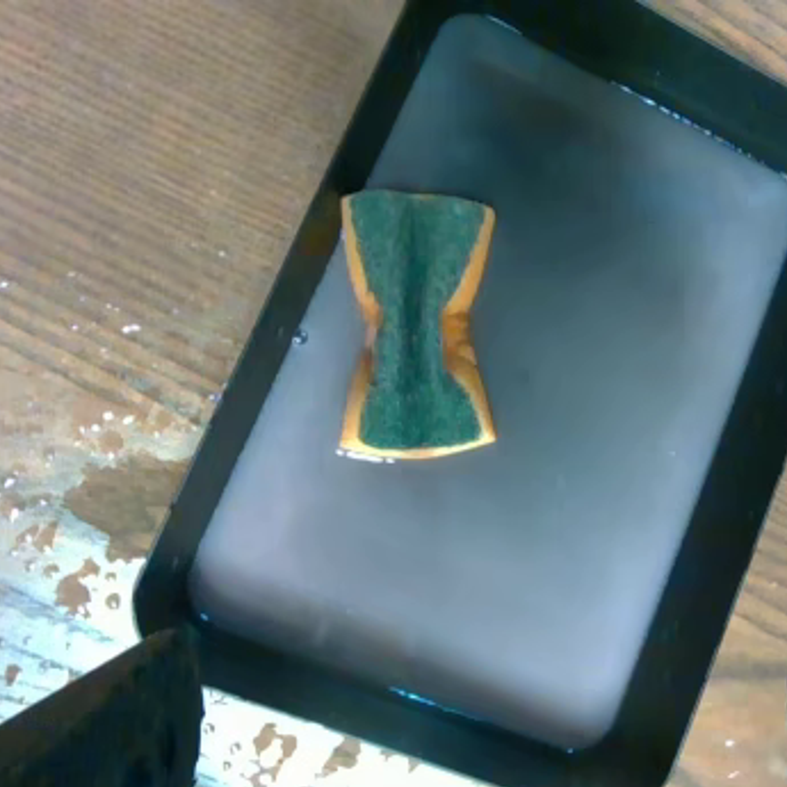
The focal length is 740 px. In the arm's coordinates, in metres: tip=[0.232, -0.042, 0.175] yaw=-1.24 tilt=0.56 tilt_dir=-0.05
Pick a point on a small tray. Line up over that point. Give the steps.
Small tray: at (678, 457)
Going straight down, the gripper lands at: (381, 532)
Gap right in the picture: about 0.118 m
Gap up in the picture: about 0.029 m
Picture right, in the arm's axes = (cos(yaw), sin(yaw)) = (cos(-1.24), sin(-1.24)) = (0.325, -0.946)
Picture up, in the arm's axes = (-sin(yaw), cos(yaw)) = (0.946, 0.325)
Move = gap right * picture right + gap up * picture up = 0.118 * (0.325, -0.946) + 0.029 * (0.946, 0.325) = (0.066, -0.102) m
New position = tip + move = (0.232, -0.042) + (0.066, -0.102) = (0.298, -0.144) m
Length of the move = sqrt(0.066^2 + (-0.102)^2) = 0.121 m
Lined up already (within 0.02 m)? 0.121 >= 0.02, so no
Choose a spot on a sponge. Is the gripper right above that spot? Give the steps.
Sponge: at (418, 327)
Going straight down, the gripper lands at: (381, 532)
Gap right in the picture: about 0.009 m
Gap up in the picture: about 0.071 m
Picture right, in the arm's axes = (cos(yaw), sin(yaw)) = (cos(-1.24), sin(-1.24)) = (0.325, -0.946)
Picture up, in the arm's axes = (-sin(yaw), cos(yaw)) = (0.946, 0.325)
Move = gap right * picture right + gap up * picture up = 0.009 * (0.325, -0.946) + 0.071 * (0.946, 0.325) = (0.070, 0.015) m
New position = tip + move = (0.232, -0.042) + (0.070, 0.015) = (0.302, -0.027) m
Length of the move = sqrt(0.070^2 + 0.015^2) = 0.072 m
Lined up (within 0.02 m)? 0.072 >= 0.02, so no
